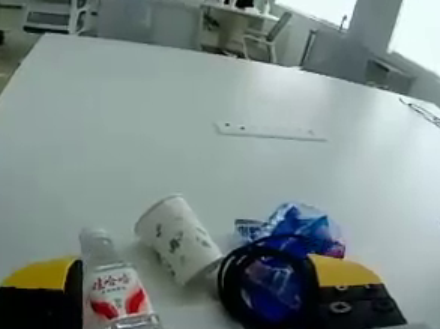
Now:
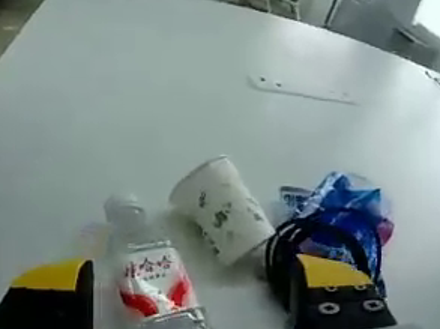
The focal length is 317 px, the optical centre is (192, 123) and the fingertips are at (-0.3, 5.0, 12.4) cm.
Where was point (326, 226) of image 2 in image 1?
[275, 250]
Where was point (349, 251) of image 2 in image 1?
[293, 271]
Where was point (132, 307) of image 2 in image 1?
[99, 313]
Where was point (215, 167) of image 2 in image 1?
[169, 204]
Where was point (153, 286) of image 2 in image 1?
[115, 296]
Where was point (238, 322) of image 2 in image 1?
out of view
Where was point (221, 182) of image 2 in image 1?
[175, 216]
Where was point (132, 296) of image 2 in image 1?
[100, 304]
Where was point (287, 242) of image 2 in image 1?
[236, 266]
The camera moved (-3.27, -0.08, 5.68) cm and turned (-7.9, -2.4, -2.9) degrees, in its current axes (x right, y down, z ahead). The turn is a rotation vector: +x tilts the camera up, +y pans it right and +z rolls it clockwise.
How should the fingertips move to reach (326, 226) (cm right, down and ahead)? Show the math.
Match in image 1: (275, 250)
Lens distortion: too large to triangulate
Estimated depth ≈ 26.6 cm
Right of the camera ≈ 12.5 cm
Down from the camera ≈ 9.6 cm
Offset = (right, down, depth) − fingertips = (12.5, 9.6, 26.6) − (-0.3, 5.0, 12.4) = (12.8, 4.6, 14.2) cm
Between the fingers? no
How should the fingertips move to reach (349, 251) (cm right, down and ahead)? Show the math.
Match in image 1: (293, 271)
Lens distortion: too large to triangulate
Estimated depth ≈ 24.8 cm
Right of the camera ≈ 14.4 cm
Down from the camera ≈ 11.8 cm
Offset = (right, down, depth) − fingertips = (14.4, 11.8, 24.8) − (-0.3, 5.0, 12.4) = (14.7, 6.8, 12.4) cm
Between the fingers? no
